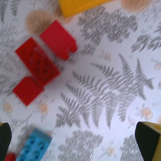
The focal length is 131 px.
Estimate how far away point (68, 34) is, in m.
0.165
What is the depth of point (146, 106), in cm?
19.1
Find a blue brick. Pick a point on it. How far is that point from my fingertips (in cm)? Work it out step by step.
Where the fingertips would meet: at (72, 128), depth ≈ 9.4 cm
Blue brick: at (34, 146), depth ≈ 18.7 cm
Ahead = object depth - fingertip depth = 18.7 - 9.4 = 9.3 cm
Right of the fingertips ≈ -5.4 cm
Down from the fingertips ≈ 6.0 cm
Distance = √(ahead² + right² + down²) = √(9.3² + (-5.4)² + 6.0²) = 12.3 cm
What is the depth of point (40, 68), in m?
0.180
